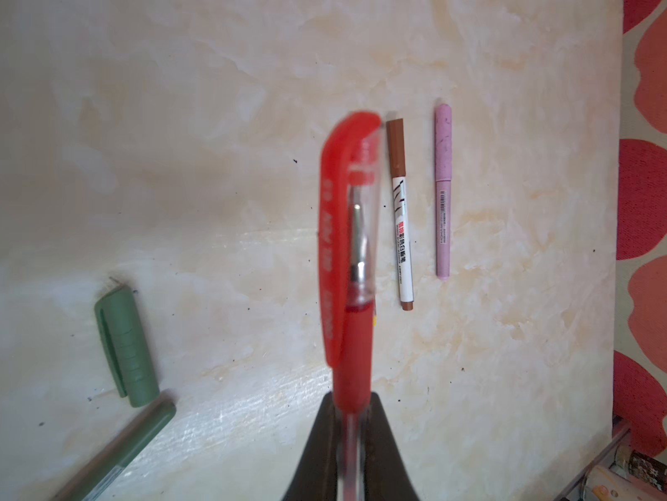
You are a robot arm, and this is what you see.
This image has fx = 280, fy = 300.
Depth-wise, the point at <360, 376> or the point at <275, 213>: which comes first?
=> The point at <360, 376>
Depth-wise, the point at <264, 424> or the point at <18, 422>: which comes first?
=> The point at <18, 422>
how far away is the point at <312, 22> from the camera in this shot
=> 18.5 centimeters
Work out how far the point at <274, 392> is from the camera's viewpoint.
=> 19.2 centimeters
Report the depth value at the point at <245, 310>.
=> 18.0 centimeters
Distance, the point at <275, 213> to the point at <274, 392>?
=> 11.1 centimeters
